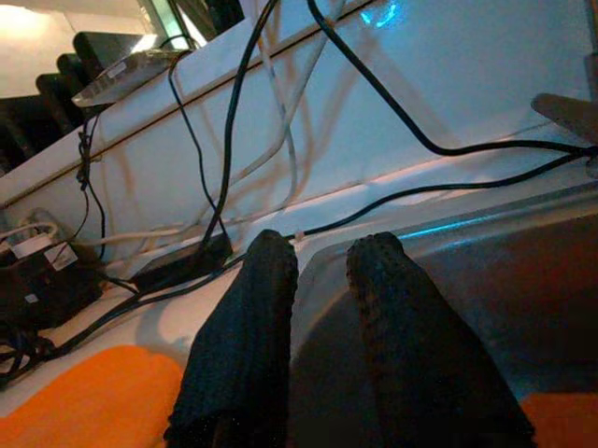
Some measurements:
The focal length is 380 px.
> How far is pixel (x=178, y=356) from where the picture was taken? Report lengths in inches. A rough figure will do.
12
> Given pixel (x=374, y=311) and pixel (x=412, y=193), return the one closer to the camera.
pixel (x=374, y=311)
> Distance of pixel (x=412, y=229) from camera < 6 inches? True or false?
False.
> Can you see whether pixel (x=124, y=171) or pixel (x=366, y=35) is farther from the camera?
pixel (x=124, y=171)
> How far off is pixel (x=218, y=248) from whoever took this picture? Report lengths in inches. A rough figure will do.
18
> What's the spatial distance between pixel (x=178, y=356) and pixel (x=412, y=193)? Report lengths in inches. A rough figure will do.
10
